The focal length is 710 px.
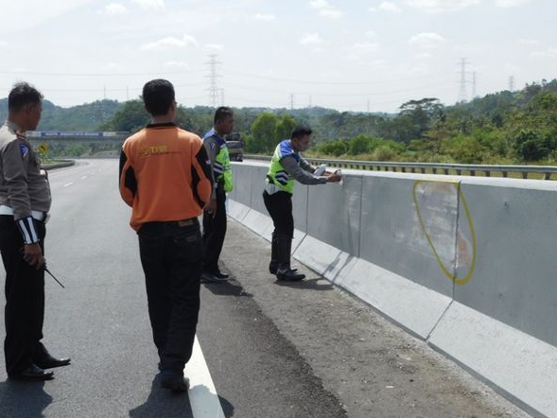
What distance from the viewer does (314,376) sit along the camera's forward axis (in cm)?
490

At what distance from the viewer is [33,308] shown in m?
5.06

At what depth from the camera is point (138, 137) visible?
477cm

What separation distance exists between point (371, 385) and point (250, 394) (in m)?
0.81

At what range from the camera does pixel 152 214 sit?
15.6ft

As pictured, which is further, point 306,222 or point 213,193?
point 306,222

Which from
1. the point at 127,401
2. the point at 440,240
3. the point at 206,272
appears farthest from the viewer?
the point at 206,272

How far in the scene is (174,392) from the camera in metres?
4.62

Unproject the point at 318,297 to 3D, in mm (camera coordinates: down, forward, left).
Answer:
(928, 7454, -417)

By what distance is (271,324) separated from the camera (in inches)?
251

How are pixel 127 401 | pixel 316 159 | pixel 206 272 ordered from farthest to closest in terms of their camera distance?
pixel 316 159 > pixel 206 272 > pixel 127 401

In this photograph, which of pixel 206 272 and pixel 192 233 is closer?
pixel 192 233

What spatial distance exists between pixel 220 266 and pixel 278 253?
4.38 ft

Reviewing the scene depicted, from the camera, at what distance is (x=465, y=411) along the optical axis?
4200 mm

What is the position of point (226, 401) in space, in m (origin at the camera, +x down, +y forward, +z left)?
(1.21, 4.49, 0.33)

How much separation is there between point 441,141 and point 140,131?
2808 inches

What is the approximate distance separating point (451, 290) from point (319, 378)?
1.36m

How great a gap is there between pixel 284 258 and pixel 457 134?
73.4m

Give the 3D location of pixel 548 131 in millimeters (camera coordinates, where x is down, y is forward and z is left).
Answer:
(-5440, 49723, -19094)

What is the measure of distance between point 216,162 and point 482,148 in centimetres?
4838

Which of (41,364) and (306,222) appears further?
(306,222)

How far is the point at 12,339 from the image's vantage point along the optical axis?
16.3 feet

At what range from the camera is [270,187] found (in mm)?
8822
